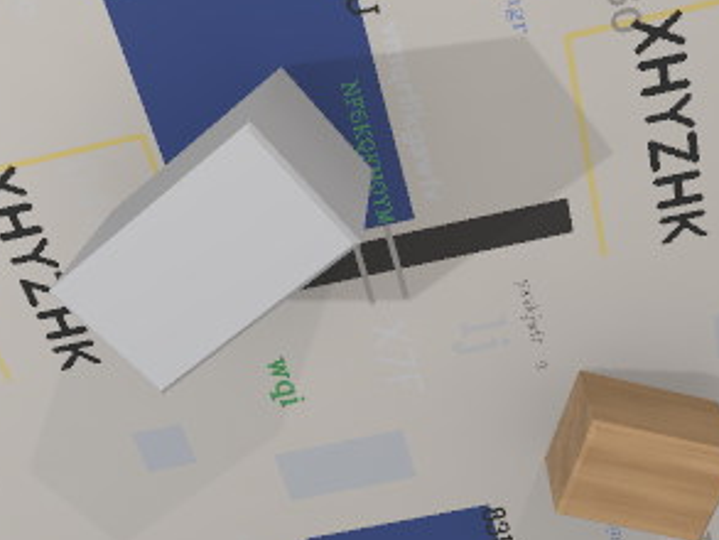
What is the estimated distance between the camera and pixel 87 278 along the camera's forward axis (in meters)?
0.198

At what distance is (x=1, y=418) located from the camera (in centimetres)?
27.2

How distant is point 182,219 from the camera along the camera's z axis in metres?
0.191

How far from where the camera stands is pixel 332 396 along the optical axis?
0.862ft

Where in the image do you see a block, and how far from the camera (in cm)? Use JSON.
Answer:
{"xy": [222, 234], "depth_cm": 19.2}

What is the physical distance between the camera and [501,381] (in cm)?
25.7
